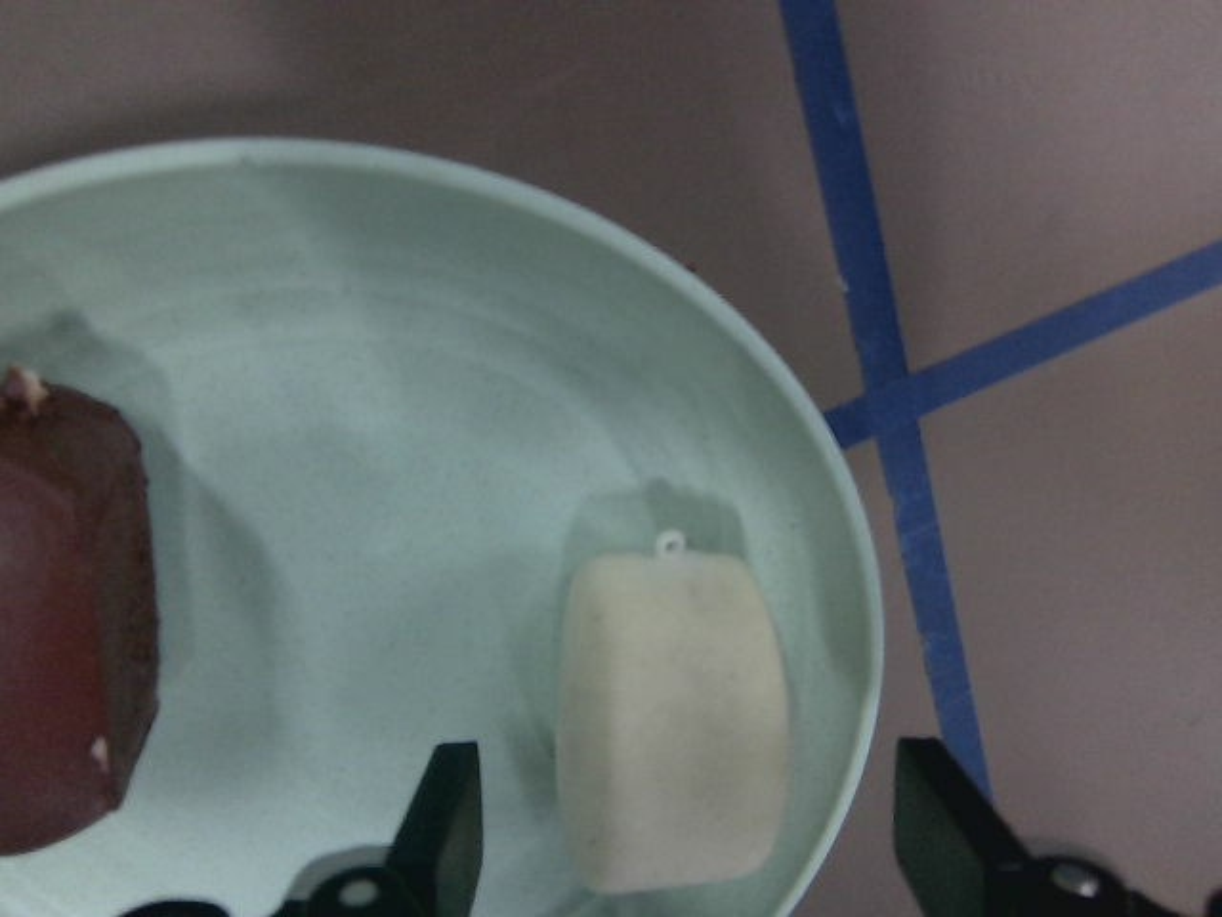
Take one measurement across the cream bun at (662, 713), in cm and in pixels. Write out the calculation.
True size ≈ 4.1 cm
Opposite edges: (558, 713), (789, 713)
Size in the image = 789 - 558 = 231 px
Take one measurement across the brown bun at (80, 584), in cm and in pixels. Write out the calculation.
True size ≈ 6.3 cm
Opposite edges: (80, 392), (80, 831)
Size in the image = 831 - 392 = 439 px
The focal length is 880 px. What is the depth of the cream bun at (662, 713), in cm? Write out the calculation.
Distance = focal length * true size / size in the image = 880 * 4.1 / 231 = 15.6 cm
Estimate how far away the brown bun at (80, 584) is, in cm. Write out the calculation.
Distance = focal length * true size / size in the image = 880 * 6.3 / 439 = 12.6 cm
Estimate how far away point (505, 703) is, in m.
0.18
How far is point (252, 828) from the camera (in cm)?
17.2
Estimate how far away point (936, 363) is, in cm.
18.0
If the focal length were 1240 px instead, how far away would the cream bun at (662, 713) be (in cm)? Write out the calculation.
Distance = focal length * true size / size in the image = 1240 * 4.1 / 231 = 22.0 cm
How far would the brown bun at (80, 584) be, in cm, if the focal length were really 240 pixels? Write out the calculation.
Distance = focal length * true size / size in the image = 240 * 6.3 / 439 = 3.4 cm
